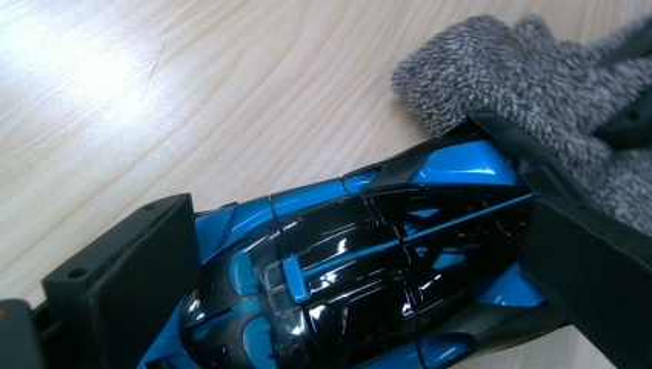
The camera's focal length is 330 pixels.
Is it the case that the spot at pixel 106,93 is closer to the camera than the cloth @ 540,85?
no
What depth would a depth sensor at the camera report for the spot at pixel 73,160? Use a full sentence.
Relative to the camera, the spot at pixel 73,160 sits at a depth of 13.9 cm.
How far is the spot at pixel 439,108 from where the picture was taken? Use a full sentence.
The spot at pixel 439,108 is at a depth of 13.5 cm.
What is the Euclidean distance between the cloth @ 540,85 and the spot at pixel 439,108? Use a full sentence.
The direct distance between the cloth @ 540,85 and the spot at pixel 439,108 works out to 3.6 cm.
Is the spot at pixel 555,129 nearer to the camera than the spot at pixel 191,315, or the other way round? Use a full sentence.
Of the spot at pixel 555,129 and the spot at pixel 191,315, the one nearer the lens is the spot at pixel 191,315.
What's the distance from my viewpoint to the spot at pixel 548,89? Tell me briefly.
The spot at pixel 548,89 sits 12.1 cm from the camera.
